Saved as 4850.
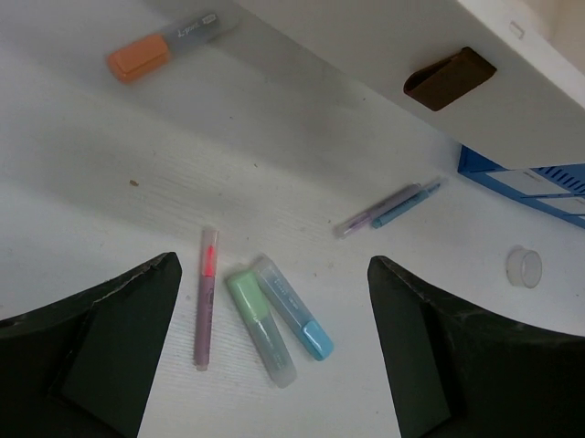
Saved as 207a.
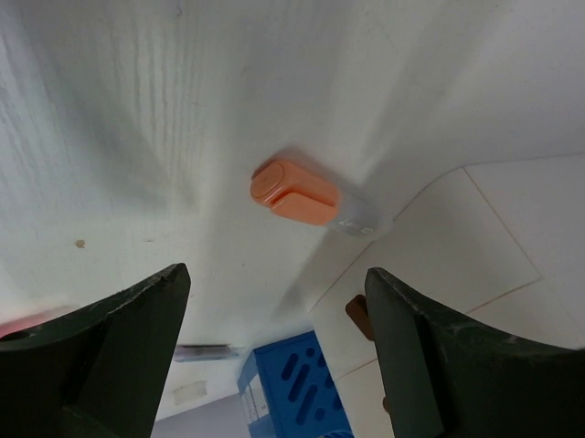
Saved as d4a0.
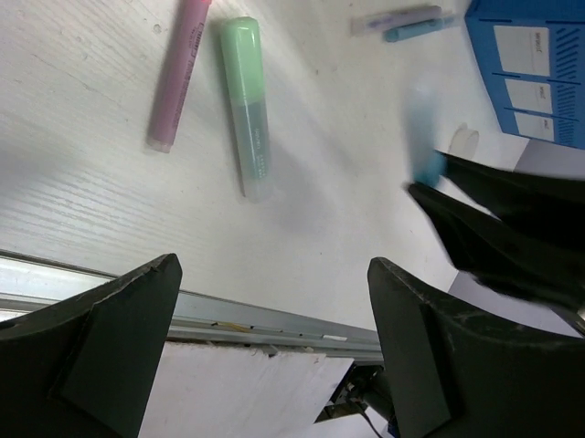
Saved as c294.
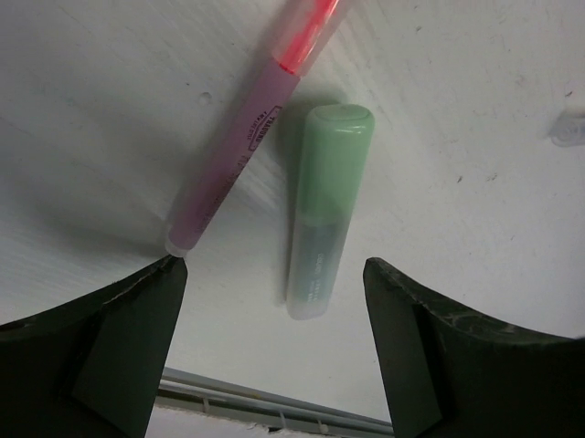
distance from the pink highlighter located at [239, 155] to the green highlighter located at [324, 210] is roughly 3.8 centimeters
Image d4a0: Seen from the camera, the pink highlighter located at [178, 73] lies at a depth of 18.8 centimeters.
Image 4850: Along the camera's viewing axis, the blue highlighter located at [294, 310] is 33.6 centimeters out.
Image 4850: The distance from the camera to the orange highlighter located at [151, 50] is 27.9 centimeters.
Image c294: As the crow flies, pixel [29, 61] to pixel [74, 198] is 4.5 centimeters.
